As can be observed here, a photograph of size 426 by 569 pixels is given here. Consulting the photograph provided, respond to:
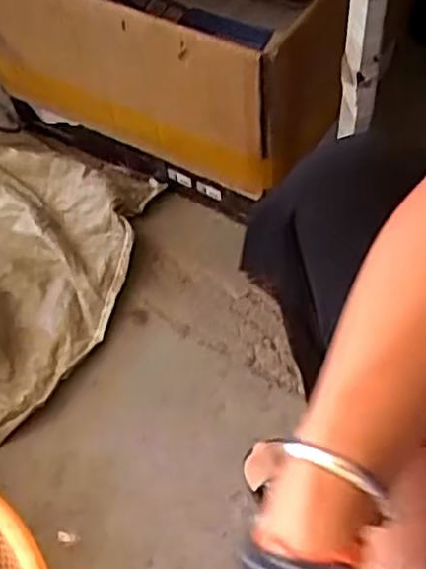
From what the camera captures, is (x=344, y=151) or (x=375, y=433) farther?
(x=344, y=151)

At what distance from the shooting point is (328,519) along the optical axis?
286 millimetres

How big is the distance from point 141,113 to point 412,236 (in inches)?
23.55

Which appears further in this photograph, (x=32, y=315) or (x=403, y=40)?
(x=403, y=40)

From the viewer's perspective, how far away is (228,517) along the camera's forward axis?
2.473 ft

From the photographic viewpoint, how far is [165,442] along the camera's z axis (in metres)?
0.800

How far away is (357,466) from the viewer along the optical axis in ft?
0.983

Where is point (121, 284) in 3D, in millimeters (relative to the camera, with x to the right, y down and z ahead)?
(-114, 1, 896)

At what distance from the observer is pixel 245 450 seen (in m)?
0.792

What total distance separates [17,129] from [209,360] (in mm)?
450

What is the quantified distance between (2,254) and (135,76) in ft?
0.929

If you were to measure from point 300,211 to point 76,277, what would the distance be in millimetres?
501

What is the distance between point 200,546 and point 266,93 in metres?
0.474

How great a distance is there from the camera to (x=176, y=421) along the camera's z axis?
0.813 meters

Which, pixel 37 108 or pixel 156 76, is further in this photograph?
pixel 37 108

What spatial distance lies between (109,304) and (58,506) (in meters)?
0.247

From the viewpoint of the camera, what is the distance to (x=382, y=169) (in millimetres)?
470

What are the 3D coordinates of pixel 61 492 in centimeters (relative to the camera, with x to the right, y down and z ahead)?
(-16.3, 22.4, 76.9)

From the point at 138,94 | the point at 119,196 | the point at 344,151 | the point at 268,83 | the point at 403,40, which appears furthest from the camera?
the point at 403,40

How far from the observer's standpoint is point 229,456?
787 mm

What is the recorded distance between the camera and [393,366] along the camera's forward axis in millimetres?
307

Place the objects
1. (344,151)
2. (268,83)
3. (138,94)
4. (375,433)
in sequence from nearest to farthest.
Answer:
(375,433)
(344,151)
(268,83)
(138,94)

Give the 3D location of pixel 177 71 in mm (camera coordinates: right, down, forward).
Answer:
(-38, -231, 776)
